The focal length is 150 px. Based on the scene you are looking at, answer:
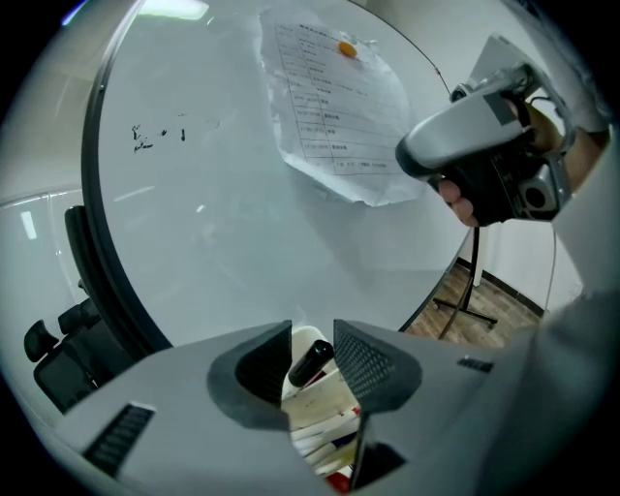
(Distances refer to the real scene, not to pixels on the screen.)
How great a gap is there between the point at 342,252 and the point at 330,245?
1.5 centimetres

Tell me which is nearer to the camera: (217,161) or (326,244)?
(217,161)

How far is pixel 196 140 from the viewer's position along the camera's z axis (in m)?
0.070

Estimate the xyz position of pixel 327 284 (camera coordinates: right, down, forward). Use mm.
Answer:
(16, 34, 132)

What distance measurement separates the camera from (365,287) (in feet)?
0.512

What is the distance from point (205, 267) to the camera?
8.7cm

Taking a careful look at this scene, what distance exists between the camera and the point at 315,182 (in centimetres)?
11.1

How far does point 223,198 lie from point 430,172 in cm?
12.7

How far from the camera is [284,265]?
0.112 meters

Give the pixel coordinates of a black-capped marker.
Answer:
[311, 361]

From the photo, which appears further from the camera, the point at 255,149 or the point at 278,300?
the point at 278,300

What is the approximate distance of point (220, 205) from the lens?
0.281 ft

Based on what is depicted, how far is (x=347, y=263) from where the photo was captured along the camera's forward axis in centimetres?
13.8

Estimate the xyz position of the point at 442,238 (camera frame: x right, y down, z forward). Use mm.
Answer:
(275, -20, 245)

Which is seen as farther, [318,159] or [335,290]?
[335,290]

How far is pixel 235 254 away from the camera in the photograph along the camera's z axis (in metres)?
0.095

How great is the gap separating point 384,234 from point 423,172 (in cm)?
9.9

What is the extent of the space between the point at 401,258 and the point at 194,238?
0.224 m
